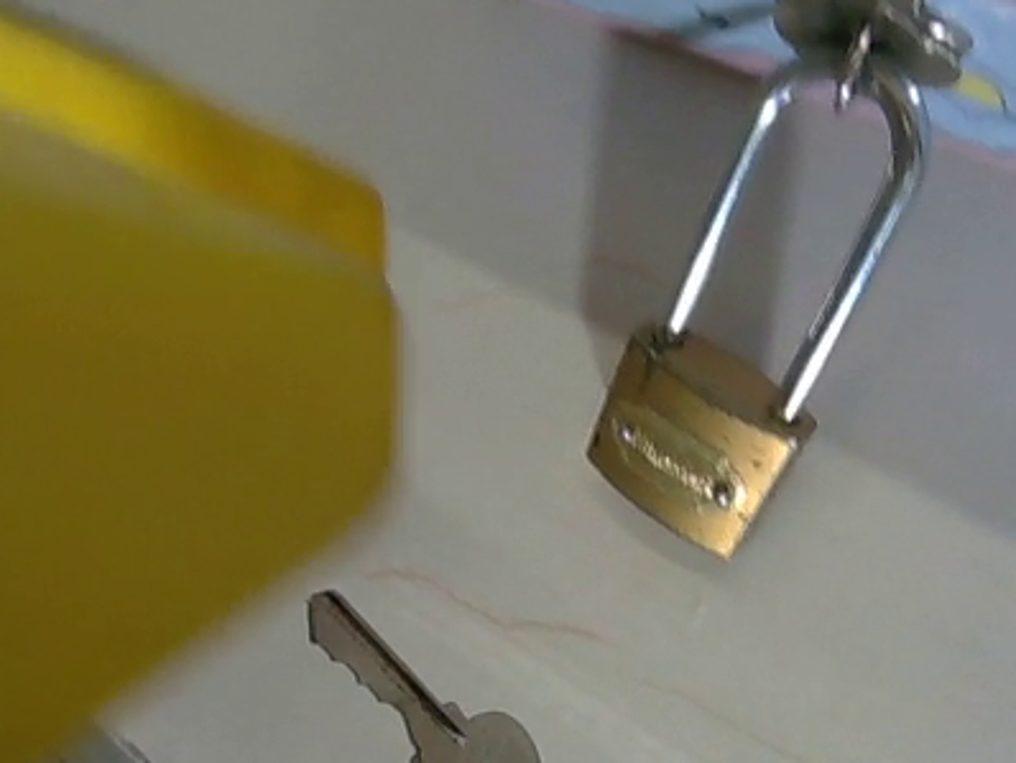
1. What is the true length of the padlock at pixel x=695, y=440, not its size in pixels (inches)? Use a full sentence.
At full length, the padlock at pixel x=695, y=440 measures close to 2.8 in.
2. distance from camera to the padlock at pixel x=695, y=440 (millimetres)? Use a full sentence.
The padlock at pixel x=695, y=440 sits 149 mm from the camera.
